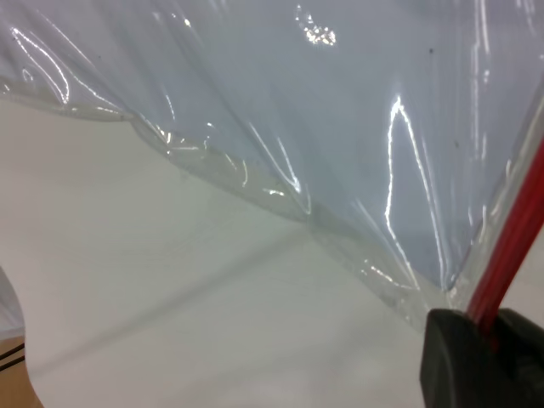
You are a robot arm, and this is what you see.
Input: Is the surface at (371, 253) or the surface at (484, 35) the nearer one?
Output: The surface at (484, 35)
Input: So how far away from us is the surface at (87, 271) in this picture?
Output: 232 mm
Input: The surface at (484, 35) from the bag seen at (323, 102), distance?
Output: 52 mm
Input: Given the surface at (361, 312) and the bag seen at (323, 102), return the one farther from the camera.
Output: The surface at (361, 312)
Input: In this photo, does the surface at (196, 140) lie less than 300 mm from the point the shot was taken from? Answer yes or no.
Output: Yes
